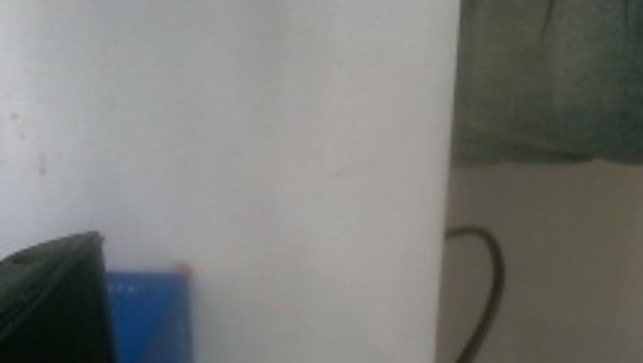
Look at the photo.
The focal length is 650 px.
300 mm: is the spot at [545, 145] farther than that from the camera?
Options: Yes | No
Yes
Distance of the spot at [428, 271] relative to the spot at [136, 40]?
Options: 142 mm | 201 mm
201 mm
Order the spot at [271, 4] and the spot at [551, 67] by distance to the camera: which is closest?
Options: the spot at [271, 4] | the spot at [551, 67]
the spot at [271, 4]
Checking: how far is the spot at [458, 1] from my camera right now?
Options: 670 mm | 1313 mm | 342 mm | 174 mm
342 mm
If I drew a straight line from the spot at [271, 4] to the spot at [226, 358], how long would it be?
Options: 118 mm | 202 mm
202 mm
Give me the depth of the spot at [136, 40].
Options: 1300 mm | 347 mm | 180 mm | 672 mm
347 mm
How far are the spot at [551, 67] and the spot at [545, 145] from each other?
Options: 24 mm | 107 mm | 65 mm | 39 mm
65 mm
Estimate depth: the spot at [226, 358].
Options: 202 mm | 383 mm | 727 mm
383 mm
